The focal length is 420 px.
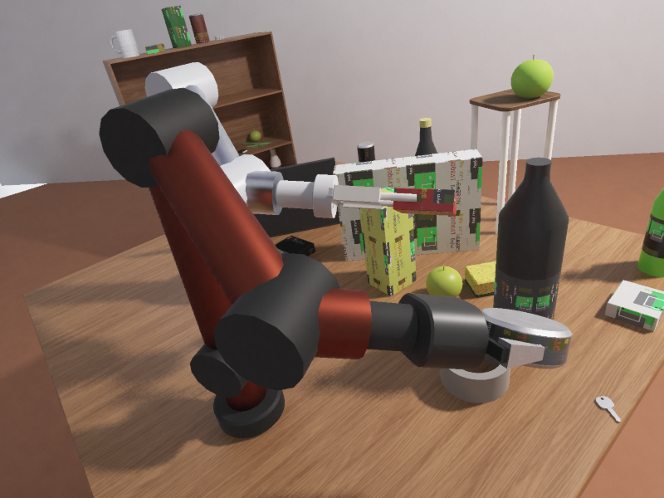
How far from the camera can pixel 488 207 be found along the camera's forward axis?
3.672 ft

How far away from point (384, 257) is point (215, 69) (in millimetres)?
1810

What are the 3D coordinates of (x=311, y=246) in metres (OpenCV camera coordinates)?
(-0.050, -0.005, 1.034)

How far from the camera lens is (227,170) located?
2.017 feet

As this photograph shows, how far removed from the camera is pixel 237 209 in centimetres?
37.8

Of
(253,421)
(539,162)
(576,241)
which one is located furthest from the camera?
(576,241)

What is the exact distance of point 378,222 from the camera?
0.78 metres

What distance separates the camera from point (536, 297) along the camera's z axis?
599mm

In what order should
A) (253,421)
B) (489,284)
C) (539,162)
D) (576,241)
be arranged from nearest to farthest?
(539,162) → (253,421) → (489,284) → (576,241)

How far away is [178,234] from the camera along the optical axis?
1.526ft

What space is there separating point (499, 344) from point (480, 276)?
47.8 cm

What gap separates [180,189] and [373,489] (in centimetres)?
42.4

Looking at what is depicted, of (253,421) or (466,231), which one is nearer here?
(253,421)

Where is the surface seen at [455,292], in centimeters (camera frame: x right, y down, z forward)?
(22.9, 8.1, 78.5)

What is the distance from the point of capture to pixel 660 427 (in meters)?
1.19

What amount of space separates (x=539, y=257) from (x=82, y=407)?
2.487 ft

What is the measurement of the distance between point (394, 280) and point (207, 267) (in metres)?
0.45

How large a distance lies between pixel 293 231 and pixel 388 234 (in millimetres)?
422

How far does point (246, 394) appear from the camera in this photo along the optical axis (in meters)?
0.60

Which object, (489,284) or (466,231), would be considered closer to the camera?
(489,284)

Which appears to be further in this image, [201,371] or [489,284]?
[489,284]

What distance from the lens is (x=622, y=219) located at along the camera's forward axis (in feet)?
7.04

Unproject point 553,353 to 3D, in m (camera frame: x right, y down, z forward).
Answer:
(0.196, 0.093, 0.375)
